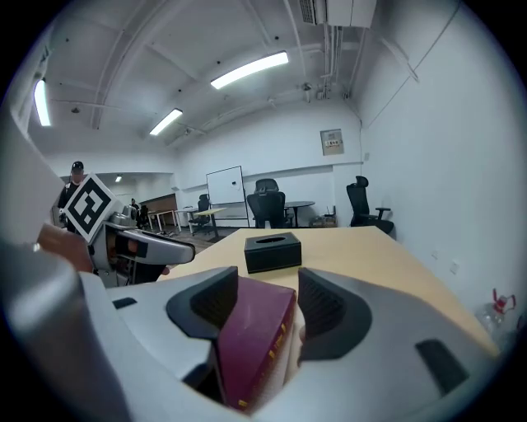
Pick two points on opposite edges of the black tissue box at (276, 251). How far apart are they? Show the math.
Physical size ≈ 20.0 cm
Endpoints: (244, 256), (301, 248)
Apparent size = √((301 - 244)² + (256 - 248)²) = 58 px
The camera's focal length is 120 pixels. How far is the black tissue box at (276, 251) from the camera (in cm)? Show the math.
Distance = focal length × physical size / apparent size = 120 × 20.0 / 58 = 41.4 cm
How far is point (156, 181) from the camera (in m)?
4.239
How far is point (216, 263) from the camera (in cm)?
49.5
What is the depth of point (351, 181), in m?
2.308
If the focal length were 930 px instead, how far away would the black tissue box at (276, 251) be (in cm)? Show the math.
Distance = focal length × physical size / apparent size = 930 × 20.0 / 58 = 320.7 cm
